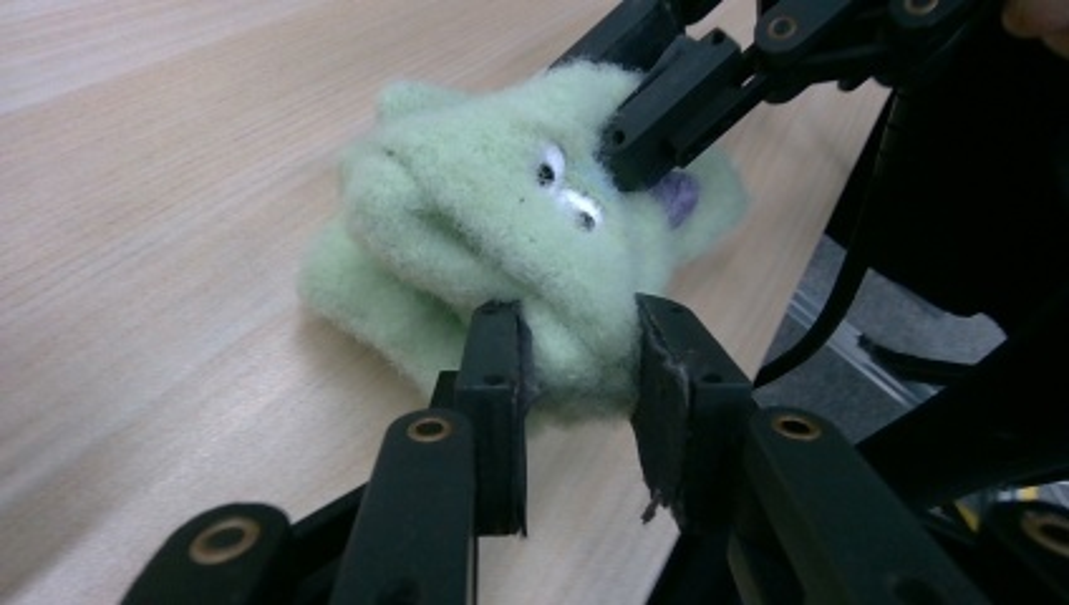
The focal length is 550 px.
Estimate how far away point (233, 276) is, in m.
0.130
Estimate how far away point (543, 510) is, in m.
0.129
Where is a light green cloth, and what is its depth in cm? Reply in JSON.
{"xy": [487, 218], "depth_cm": 8.5}
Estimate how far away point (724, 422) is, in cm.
6.6
